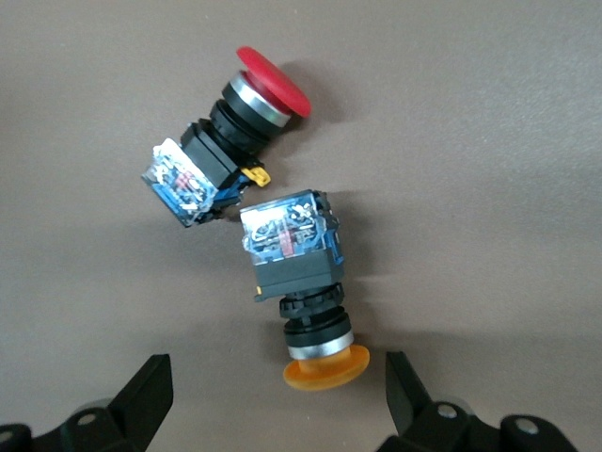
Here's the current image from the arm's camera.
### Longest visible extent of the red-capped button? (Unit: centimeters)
3.6

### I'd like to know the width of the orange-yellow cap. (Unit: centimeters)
1.2

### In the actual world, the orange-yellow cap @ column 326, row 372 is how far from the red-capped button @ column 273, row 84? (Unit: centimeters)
11.7

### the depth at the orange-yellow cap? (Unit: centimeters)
15.0

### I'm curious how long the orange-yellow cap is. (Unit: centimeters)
3.6

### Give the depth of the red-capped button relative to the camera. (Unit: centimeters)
13.8

